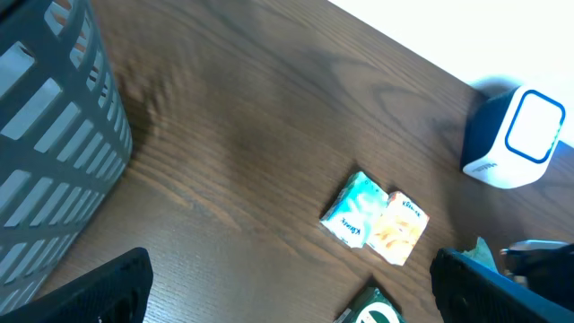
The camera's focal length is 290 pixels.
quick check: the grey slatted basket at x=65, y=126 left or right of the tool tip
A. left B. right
A. left
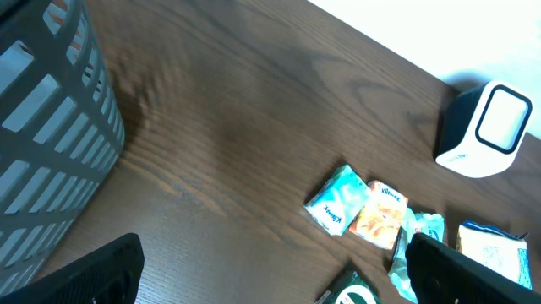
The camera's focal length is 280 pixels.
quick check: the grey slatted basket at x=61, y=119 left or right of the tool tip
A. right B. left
B. left
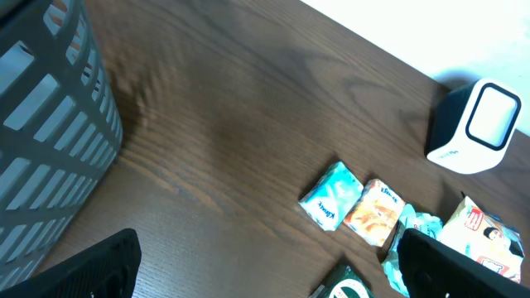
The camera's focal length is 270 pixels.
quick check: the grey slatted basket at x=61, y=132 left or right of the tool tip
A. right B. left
B. left
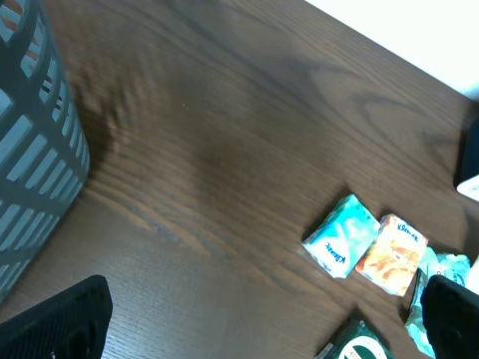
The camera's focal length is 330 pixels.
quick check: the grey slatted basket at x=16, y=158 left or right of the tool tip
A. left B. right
A. left
